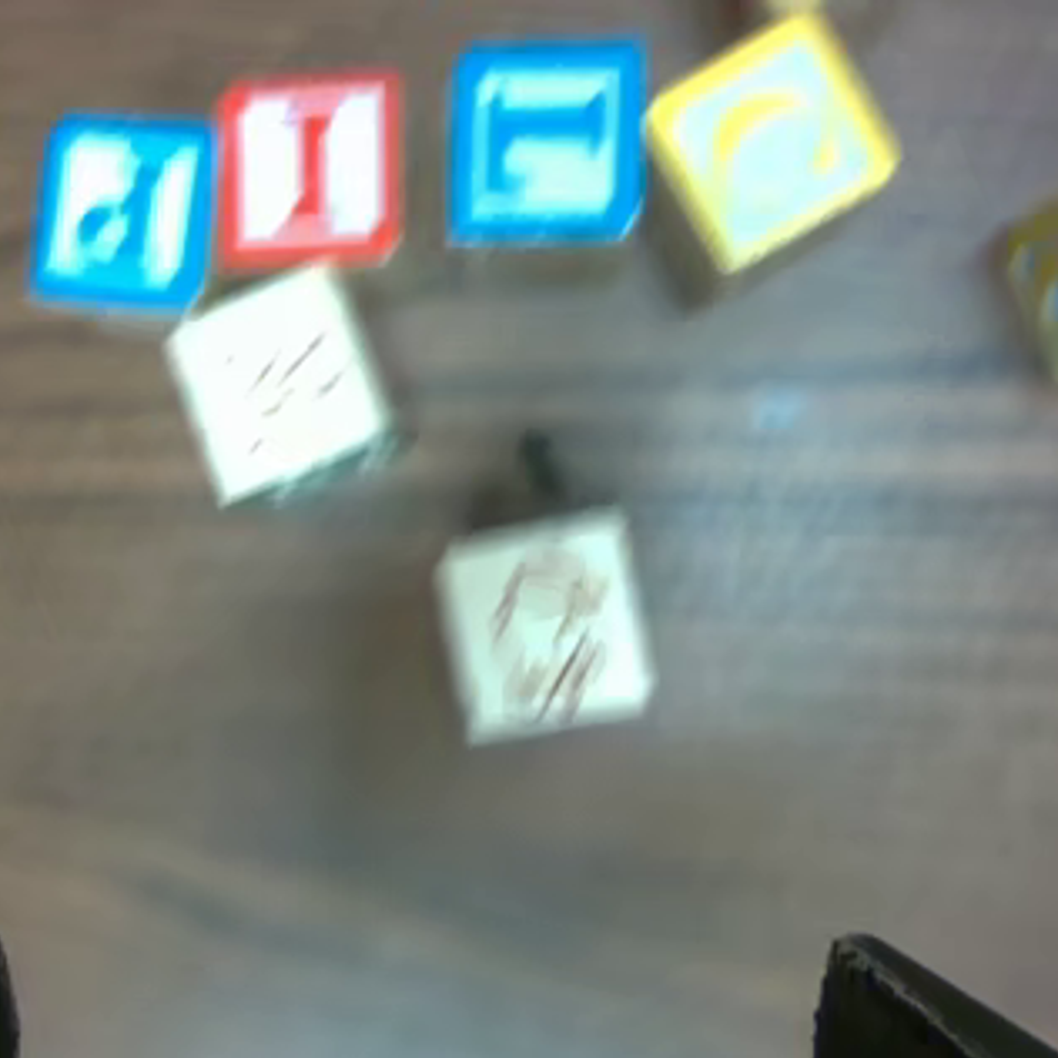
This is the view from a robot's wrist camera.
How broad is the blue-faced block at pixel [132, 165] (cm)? 3.0 centimetres
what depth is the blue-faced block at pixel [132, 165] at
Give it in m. 0.181 metres
